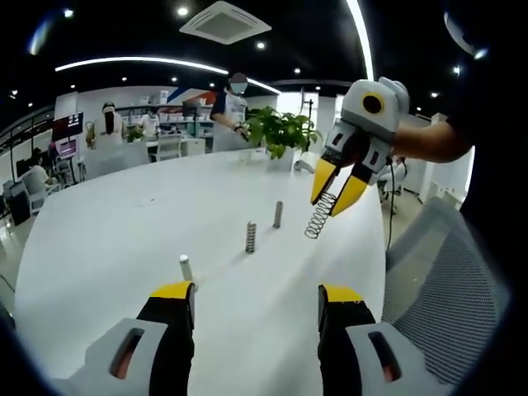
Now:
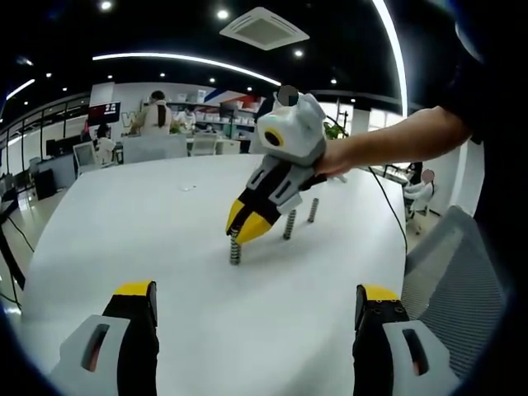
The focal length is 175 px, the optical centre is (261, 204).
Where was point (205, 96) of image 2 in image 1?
[167, 96]
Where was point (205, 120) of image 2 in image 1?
[168, 120]
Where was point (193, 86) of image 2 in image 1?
[155, 87]
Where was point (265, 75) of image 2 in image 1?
[227, 70]
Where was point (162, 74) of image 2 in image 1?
[124, 78]
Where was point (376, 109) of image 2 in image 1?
[341, 95]
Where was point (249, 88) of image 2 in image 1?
[212, 84]
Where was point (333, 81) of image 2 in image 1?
[297, 70]
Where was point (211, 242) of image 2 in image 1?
[168, 266]
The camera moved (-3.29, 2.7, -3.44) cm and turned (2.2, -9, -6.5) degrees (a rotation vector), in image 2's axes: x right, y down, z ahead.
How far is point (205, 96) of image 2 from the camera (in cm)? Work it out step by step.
Match in image 1: (167, 96)
Lens distortion: too large to triangulate
Depth ≈ 416.6 cm
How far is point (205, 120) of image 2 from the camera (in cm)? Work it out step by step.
Match in image 1: (168, 120)
Lens distortion: too large to triangulate
Depth ≈ 423.7 cm
